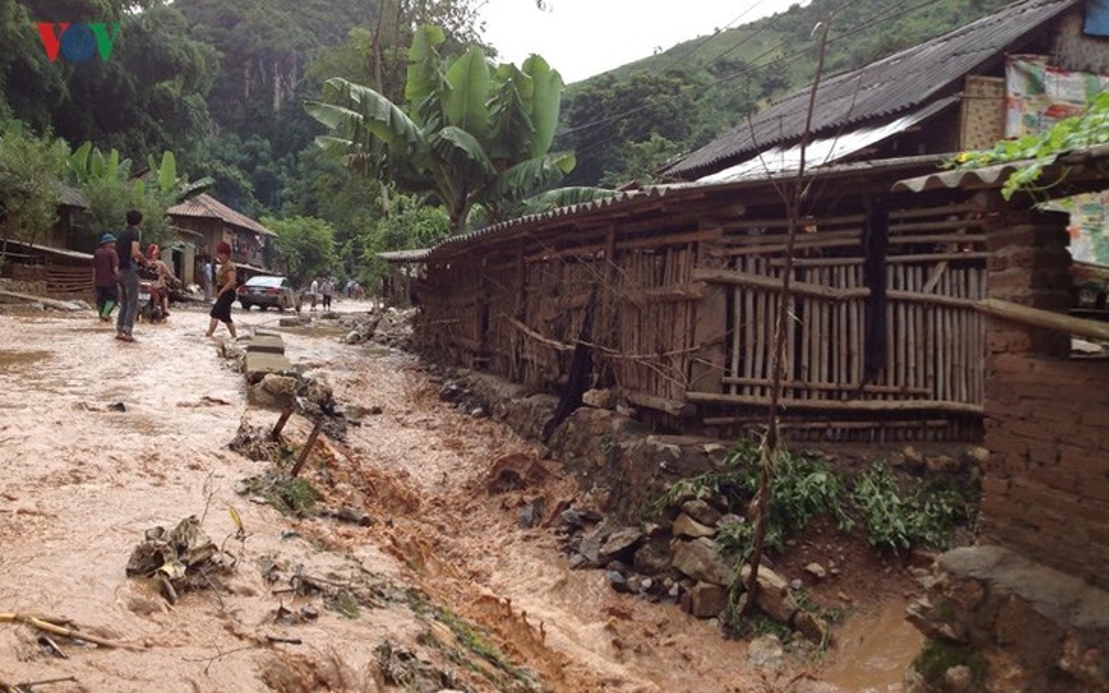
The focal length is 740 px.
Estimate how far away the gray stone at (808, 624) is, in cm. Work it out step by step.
Edges: (795, 613), (827, 638)
Physical span ≈ 31.3 cm
Span in the image = √((827 − 795)² + (638 − 613)²) = 41 px
Distance = focal length × physical span ÷ span in the image = 740 × 31.3 ÷ 41 = 564.9 cm
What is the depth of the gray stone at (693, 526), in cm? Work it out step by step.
Edges: (676, 516), (713, 536)
Physical span ≈ 36.2 cm
Span in the image = √((713 − 676)² + (536 − 516)²) = 42 px
Distance = focal length × physical span ÷ span in the image = 740 × 36.2 ÷ 42 = 637.8 cm
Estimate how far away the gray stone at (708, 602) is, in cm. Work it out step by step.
Edges: (690, 600), (726, 600)
Physical span ≈ 29.3 cm
Span in the image = 726 − 690 = 36 px
Distance = focal length × physical span ÷ span in the image = 740 × 29.3 ÷ 36 = 602.3 cm
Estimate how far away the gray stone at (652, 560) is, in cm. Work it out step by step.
Edges: (632, 558), (671, 558)
Physical span ≈ 34.4 cm
Span in the image = 671 − 632 = 39 px
Distance = focal length × physical span ÷ span in the image = 740 × 34.4 ÷ 39 = 652.7 cm
